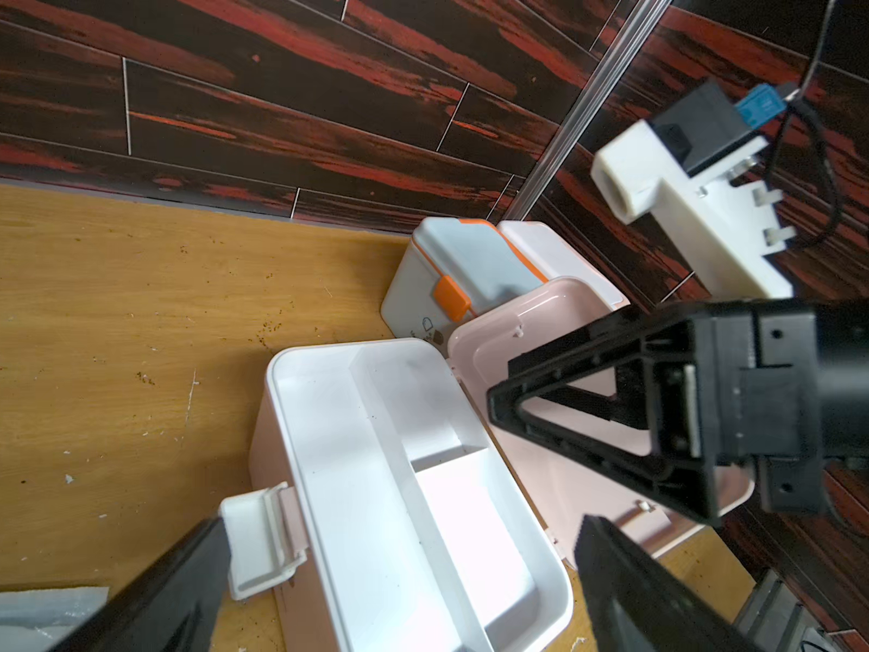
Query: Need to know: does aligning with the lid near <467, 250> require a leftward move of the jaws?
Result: No.
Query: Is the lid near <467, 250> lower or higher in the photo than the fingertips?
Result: Higher.
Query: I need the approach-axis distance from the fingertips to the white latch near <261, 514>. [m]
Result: 0.076 meters.
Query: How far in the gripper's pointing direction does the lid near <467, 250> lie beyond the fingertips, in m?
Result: 0.374 meters.
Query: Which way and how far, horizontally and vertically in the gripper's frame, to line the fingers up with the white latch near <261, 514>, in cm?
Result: 7.5 centimeters to the left / 9.0 centimeters down.
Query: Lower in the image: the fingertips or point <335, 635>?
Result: Point <335, 635>.
